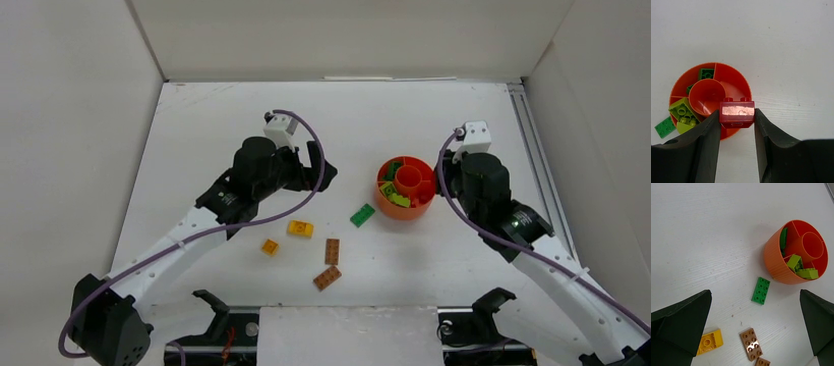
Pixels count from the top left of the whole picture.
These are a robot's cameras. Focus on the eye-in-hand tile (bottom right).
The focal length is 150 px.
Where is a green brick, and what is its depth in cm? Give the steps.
Pixel: (760, 290)
Edges: (757, 303), (764, 278)
Span in the image = sqrt((764 - 757)**2 + (303 - 278)**2) = 26 px
True span ~ 6.4 cm
Distance from the camera = focal length * true span / span in the image = 150 * 6.4 / 26 = 36.9 cm
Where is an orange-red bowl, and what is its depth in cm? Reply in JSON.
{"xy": [777, 261], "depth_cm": 32.9}
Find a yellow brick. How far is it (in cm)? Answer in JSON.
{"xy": [710, 342], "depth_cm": 28.4}
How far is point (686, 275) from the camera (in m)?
0.31
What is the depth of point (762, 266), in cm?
39.5
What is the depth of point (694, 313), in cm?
11.4
